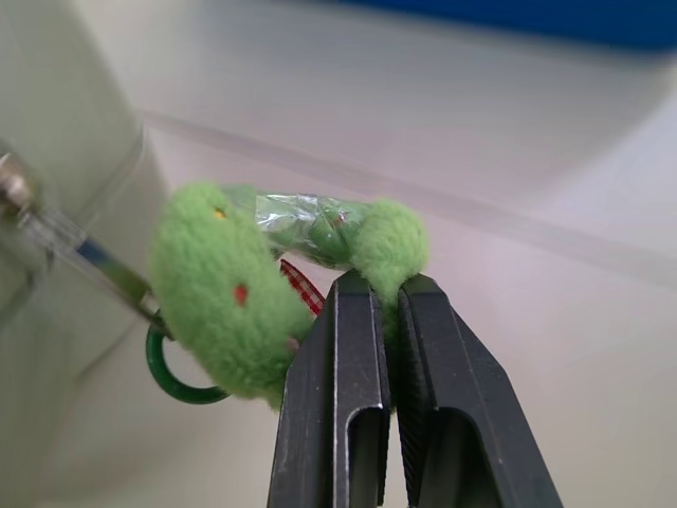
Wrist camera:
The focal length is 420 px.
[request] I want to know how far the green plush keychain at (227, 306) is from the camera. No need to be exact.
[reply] 0.08 m
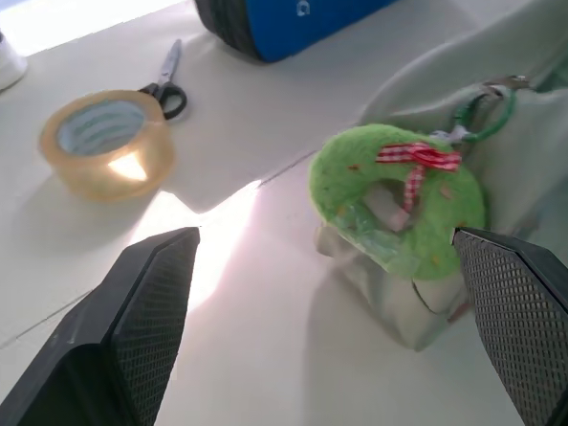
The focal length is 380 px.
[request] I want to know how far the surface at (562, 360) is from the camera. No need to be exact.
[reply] 0.06 m
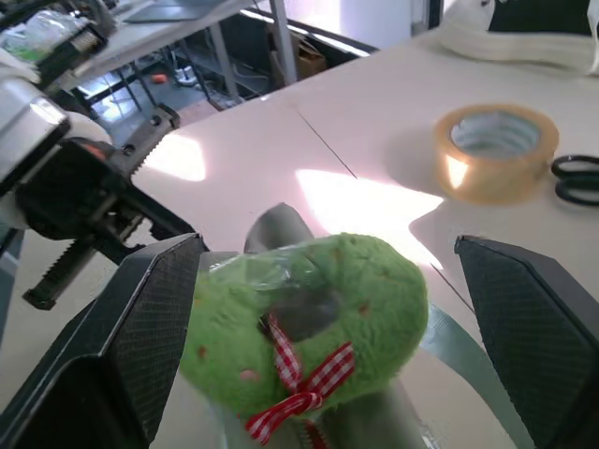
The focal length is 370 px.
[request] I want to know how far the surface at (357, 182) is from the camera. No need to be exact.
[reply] 0.41 m
